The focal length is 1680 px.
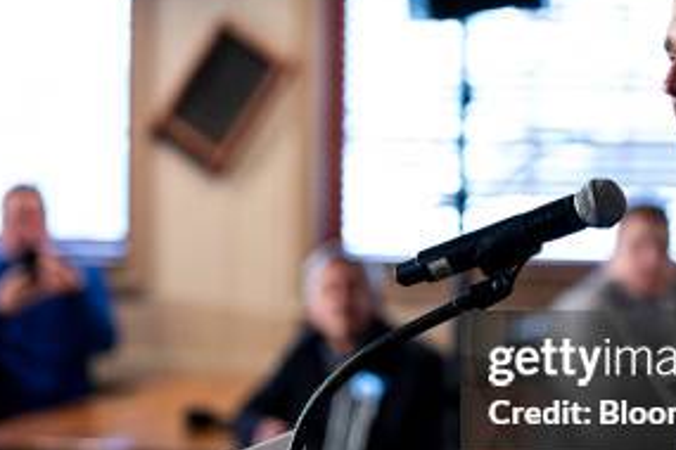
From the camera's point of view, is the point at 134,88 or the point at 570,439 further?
the point at 134,88

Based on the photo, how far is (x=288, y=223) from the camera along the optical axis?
5.49 metres

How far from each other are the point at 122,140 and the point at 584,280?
1593 mm

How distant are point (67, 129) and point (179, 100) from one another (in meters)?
0.41

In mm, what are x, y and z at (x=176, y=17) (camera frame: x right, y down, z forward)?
(-531, -683, 5511)

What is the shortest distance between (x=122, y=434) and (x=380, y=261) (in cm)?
150

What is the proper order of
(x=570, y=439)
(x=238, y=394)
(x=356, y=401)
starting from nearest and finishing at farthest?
(x=570, y=439), (x=356, y=401), (x=238, y=394)

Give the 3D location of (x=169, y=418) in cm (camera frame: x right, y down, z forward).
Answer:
(-45, 51, 445)

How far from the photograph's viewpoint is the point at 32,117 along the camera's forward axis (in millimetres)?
5603

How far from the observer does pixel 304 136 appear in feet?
18.0

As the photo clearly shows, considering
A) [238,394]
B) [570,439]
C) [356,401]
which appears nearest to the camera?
[570,439]

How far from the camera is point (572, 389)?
1.38 metres

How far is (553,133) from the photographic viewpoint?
5.26 metres

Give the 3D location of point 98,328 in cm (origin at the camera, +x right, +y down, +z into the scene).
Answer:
(-73, 31, 508)

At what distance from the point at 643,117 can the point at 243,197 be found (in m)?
1.32

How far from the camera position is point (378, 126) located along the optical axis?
5472 millimetres

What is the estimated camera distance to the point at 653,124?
522cm

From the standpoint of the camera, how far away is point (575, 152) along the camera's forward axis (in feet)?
17.2

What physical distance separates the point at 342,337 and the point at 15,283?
127 centimetres

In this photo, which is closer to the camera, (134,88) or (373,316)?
(373,316)

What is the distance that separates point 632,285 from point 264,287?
1398 mm

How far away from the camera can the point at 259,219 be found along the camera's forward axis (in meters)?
5.49

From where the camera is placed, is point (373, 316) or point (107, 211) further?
point (107, 211)
